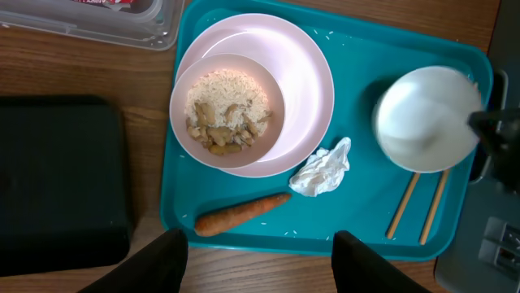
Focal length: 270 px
Looking from the wide pale pink bowl seen at (x=223, y=61) in the image, is the white tissue seen at (x=318, y=177) up or down?
down
which way does the white tissue seen at (x=318, y=177) need to move to get to the wide pale pink bowl seen at (x=223, y=61)? left or right?
left
Down or up in the picture: which way must the wide pale pink bowl seen at (x=223, y=61) go to end up at the carrot seen at (x=219, y=220)?
down
Which way, left or right, should the white tissue seen at (x=318, y=177) be dragged across the image to reach the carrot seen at (x=219, y=220)?
left
